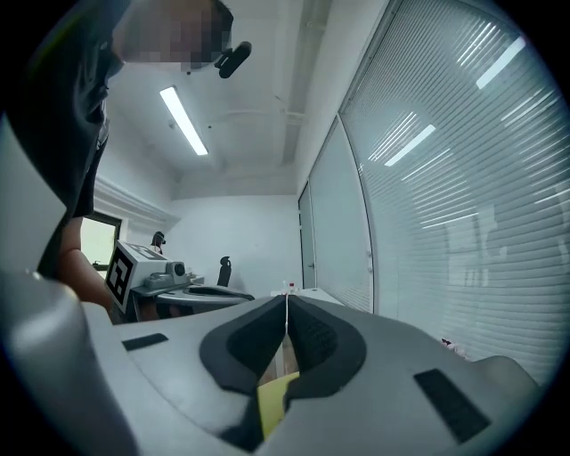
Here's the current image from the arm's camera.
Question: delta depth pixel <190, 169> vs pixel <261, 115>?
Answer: 3.0 feet

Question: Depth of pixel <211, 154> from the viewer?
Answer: 7.8 feet

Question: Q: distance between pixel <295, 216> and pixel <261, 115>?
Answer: 6.7 feet

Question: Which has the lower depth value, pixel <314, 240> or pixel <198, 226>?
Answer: pixel <314, 240>

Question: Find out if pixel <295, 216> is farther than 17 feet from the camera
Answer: no

